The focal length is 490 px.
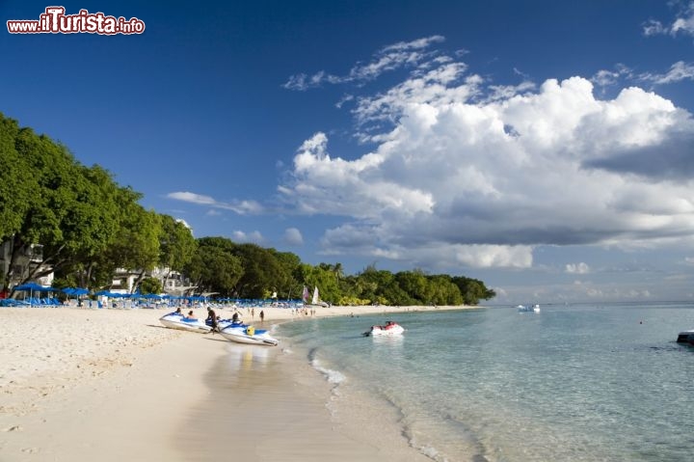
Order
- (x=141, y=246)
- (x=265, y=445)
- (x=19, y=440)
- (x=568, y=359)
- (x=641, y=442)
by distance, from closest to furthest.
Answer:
(x=19, y=440), (x=265, y=445), (x=641, y=442), (x=568, y=359), (x=141, y=246)

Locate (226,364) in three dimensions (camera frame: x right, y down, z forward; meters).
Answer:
(-5.33, 5.86, 21.77)

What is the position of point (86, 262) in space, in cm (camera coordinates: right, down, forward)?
(-3155, 385, 5975)

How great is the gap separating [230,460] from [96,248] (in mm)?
46335

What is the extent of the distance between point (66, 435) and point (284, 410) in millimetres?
5733

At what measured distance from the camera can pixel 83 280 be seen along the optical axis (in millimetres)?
62938

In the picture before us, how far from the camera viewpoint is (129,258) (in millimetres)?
59406

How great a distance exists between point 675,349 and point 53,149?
55088mm

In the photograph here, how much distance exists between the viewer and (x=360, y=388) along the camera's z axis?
18.0m

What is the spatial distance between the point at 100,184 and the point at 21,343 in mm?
40148

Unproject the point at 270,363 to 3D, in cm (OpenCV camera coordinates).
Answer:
(-369, 635, 2377)

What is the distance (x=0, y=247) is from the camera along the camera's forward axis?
5809 cm

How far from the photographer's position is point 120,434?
28.7 ft

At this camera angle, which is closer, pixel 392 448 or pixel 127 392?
pixel 392 448

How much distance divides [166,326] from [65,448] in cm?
3054

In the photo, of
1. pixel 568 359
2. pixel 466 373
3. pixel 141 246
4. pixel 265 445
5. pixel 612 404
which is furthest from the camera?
pixel 141 246

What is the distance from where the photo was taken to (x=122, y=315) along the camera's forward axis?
142 feet

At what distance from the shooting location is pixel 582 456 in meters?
10.4

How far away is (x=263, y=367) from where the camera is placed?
71.6 ft

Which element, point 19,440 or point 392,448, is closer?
point 19,440

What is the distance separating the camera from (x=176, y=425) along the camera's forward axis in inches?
398

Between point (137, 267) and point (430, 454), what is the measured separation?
198 feet

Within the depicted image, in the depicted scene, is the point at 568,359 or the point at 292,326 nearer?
the point at 568,359
